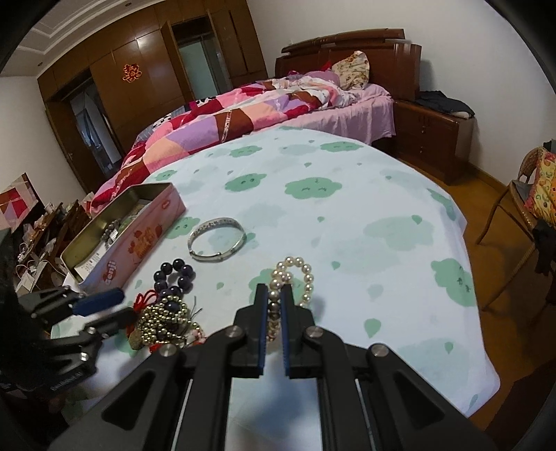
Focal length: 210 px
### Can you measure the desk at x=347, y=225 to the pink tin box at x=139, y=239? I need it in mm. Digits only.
247

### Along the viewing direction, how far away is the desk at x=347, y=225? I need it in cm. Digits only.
19.7

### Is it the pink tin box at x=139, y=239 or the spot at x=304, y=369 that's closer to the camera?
spot at x=304, y=369

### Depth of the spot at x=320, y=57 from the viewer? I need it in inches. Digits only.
59.8

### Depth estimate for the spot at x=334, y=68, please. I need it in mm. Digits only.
1317

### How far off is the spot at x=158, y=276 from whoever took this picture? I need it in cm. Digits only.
19.0

